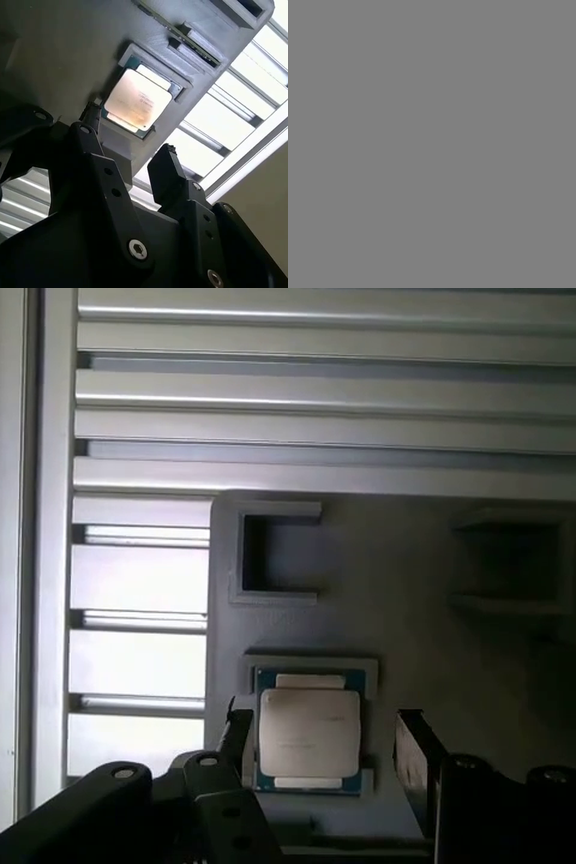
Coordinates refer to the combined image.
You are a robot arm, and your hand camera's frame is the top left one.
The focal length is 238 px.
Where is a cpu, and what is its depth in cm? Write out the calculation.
Position in the image: (138, 98)
Opposite edges: (121, 126), (150, 80)
Size in pixels = sqrt((150 - 121)^2 + (126 - 80)^2) = 54 px
Actual size ≈ 4.3 cm
Distance from the camera = focal length * actual size / size in pixels = 238 * 4.3 / 54 = 19.0 cm
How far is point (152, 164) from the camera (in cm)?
15.5
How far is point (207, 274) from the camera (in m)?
0.066
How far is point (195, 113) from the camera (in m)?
0.211
